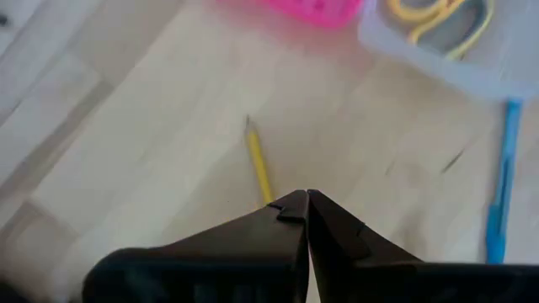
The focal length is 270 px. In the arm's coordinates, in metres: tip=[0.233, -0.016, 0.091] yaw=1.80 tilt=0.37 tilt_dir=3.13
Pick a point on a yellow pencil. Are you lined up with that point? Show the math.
Yellow pencil: pixel (255, 160)
Going straight down, the gripper lands at: (273, 180)
Offset right in the picture ≈ -0.014 m
Offset up in the picture ≈ 0.015 m
Picture right, in the arm's axes = (cos(yaw), sin(yaw)) = (cos(1.80), sin(1.80)) = (-0.227, 0.974)
Picture up, in the arm's axes = (-sin(yaw), cos(yaw)) = (-0.974, -0.227)
Move = offset right * picture right + offset up * picture up = -0.014 * (-0.227, 0.974) + 0.015 * (-0.974, -0.227) = (-0.011, -0.017) m
Target = tip + move = (0.233, -0.016) + (-0.011, -0.017) = (0.222, -0.033) m
Distance to move = sqrt((-0.011)^2 + (-0.017)^2) = 0.02025 m
Lined up (within 0.02 m)? 0.02025 >= 0.02, so no
